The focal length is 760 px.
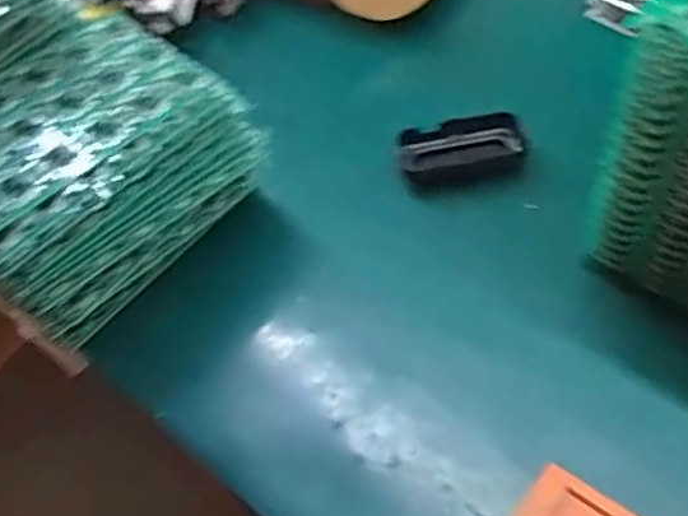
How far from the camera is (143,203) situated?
0.55 m

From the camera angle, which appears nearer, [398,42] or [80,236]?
[80,236]

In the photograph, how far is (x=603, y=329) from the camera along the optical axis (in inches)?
21.74

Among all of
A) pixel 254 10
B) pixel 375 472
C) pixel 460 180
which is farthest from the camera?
pixel 254 10

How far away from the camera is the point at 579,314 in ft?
1.84

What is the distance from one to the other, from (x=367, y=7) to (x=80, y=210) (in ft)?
1.25

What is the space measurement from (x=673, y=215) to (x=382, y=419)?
240mm

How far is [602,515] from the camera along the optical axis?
0.46 m

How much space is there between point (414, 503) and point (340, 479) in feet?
0.17

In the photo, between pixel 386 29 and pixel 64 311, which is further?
pixel 386 29

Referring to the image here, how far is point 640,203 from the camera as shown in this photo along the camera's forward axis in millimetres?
493

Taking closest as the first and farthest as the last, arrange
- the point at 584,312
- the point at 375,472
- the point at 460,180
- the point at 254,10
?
1. the point at 375,472
2. the point at 584,312
3. the point at 460,180
4. the point at 254,10

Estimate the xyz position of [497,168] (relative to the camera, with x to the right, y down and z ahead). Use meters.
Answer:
(0.133, -0.077, 0.646)

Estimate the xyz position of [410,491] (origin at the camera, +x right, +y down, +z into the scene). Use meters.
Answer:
(0.044, 0.150, 0.495)

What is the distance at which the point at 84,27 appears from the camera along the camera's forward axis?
580 mm

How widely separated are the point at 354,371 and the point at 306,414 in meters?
0.05

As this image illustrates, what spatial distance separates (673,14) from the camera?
37.6cm

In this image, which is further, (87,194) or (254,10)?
(254,10)

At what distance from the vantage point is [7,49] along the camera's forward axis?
1.801 feet

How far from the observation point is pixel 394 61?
0.82 meters

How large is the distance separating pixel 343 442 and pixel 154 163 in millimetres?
229

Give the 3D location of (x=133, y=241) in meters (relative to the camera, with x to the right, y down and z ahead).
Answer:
(-0.147, -0.012, 0.560)

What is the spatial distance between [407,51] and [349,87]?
2.95 inches
